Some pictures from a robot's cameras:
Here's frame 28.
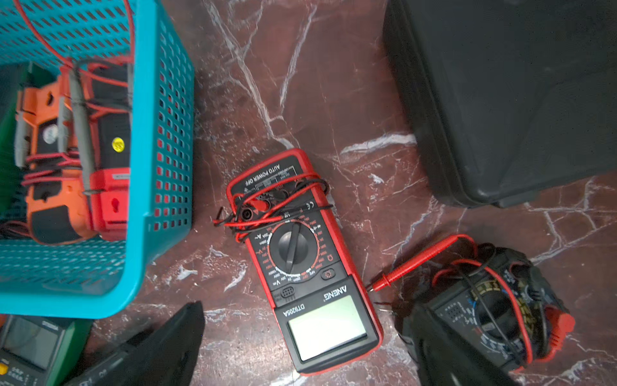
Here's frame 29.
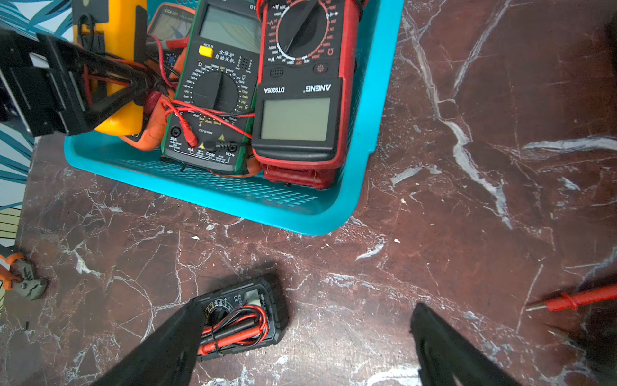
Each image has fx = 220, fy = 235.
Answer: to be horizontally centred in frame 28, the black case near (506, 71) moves left.
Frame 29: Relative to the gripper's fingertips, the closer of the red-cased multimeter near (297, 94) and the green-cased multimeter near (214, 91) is the red-cased multimeter.
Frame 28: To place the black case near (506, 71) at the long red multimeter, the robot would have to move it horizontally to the left in the image.
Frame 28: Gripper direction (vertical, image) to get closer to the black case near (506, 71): up.
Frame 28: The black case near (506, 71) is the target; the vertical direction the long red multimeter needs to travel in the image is up.
